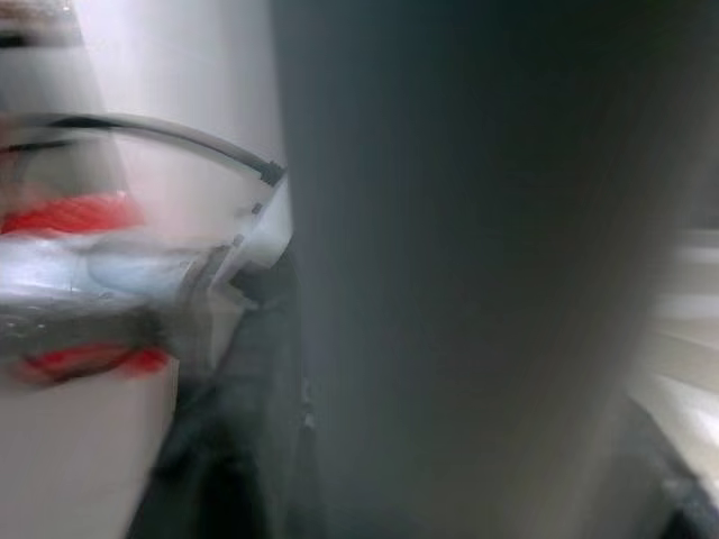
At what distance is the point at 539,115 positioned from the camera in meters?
0.07

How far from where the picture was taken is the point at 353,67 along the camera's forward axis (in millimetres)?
43

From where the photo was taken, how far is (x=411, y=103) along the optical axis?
79 mm

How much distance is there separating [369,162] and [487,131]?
2.2cm

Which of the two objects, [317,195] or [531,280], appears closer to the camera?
[317,195]

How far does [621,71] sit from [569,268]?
32mm

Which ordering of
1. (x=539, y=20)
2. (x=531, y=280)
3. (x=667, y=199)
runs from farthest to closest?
(x=531, y=280), (x=539, y=20), (x=667, y=199)

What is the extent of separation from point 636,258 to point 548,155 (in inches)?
1.48

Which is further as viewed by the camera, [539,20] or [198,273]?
[198,273]

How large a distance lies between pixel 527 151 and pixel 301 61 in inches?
1.70

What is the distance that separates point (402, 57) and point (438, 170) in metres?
0.02

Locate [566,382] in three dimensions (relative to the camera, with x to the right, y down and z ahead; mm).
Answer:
(36, 20, 79)

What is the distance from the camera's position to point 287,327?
70 mm

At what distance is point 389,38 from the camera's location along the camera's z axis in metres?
0.07

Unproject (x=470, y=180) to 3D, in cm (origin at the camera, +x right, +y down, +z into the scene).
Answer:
(2.0, -1.5, 8.2)

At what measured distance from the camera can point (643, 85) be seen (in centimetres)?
6.4

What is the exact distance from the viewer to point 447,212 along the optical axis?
85 millimetres

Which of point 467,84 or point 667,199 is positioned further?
point 467,84

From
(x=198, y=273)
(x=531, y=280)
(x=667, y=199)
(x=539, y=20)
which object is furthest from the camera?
(x=198, y=273)

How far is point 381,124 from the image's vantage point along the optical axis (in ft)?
0.27

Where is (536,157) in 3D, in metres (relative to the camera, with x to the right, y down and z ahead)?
(0.030, -0.018, 0.077)

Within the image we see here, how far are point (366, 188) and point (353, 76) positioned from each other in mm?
44

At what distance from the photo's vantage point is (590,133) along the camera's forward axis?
0.07 m
